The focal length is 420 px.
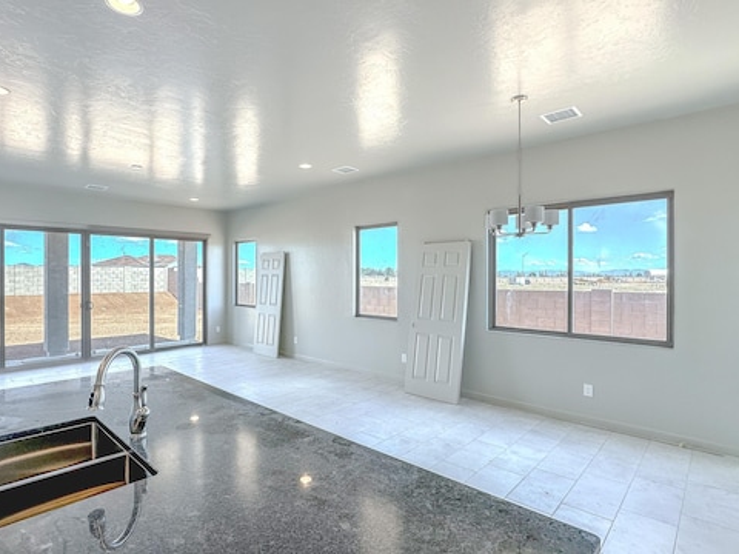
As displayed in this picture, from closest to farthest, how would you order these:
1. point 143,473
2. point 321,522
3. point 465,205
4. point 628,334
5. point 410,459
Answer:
point 321,522 → point 143,473 → point 410,459 → point 628,334 → point 465,205

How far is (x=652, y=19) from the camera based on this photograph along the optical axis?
235cm

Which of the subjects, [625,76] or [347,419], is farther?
[347,419]

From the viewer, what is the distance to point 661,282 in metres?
3.99

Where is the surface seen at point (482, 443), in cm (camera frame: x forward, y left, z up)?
(372, -96, -145)

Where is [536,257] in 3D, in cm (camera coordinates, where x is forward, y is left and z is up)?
(466, -177, 21)

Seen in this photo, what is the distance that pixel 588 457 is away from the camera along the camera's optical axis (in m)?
3.52

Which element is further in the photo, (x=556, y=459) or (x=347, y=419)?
(x=347, y=419)

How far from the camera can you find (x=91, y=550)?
83 cm

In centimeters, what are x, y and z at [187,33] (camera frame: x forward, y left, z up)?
(223, 102, 135)

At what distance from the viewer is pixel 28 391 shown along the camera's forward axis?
199 centimetres

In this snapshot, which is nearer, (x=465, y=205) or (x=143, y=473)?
(x=143, y=473)

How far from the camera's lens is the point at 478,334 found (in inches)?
195

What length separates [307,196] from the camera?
691cm

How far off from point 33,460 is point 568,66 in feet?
11.6

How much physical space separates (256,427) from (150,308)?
6785 mm

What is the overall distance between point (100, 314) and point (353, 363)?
443 centimetres

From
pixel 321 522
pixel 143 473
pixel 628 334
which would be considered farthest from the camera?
pixel 628 334

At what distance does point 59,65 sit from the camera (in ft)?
8.19

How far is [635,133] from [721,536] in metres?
3.15

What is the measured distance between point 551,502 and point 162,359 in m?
6.13

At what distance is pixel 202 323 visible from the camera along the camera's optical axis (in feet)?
26.8

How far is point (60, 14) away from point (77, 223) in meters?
5.44
